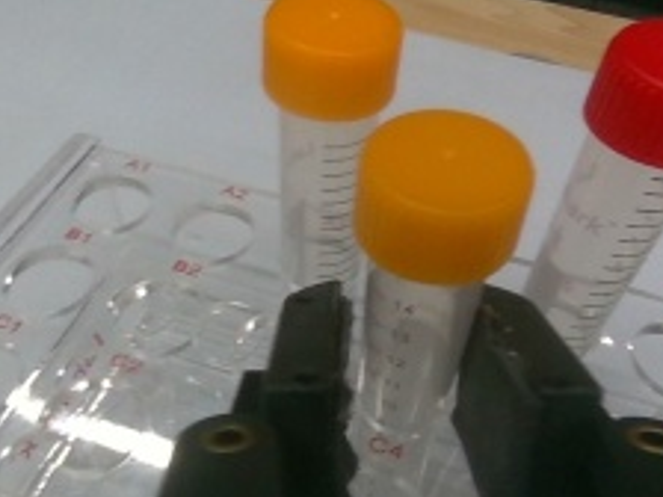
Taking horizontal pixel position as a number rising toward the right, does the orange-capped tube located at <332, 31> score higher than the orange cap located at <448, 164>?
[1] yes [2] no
[2] no
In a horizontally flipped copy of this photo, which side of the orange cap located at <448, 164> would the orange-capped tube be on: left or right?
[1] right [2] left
[1] right
